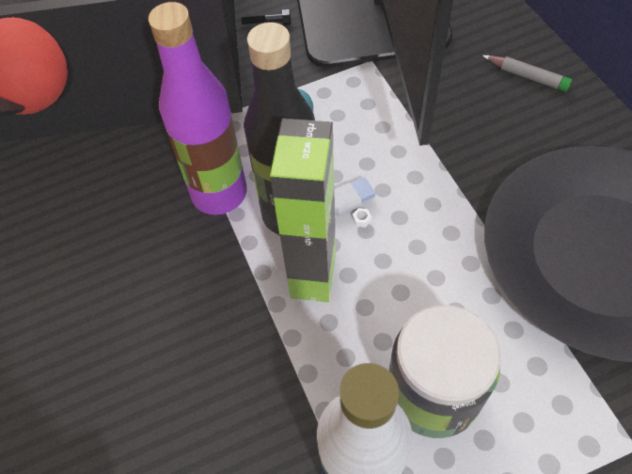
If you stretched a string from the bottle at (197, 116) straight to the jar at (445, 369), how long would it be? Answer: 0.282 m
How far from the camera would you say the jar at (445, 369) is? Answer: 0.479 m
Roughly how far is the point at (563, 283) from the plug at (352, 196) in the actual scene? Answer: 0.211 m
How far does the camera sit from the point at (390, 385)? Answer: 0.343 m
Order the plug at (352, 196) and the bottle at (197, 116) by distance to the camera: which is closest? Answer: the bottle
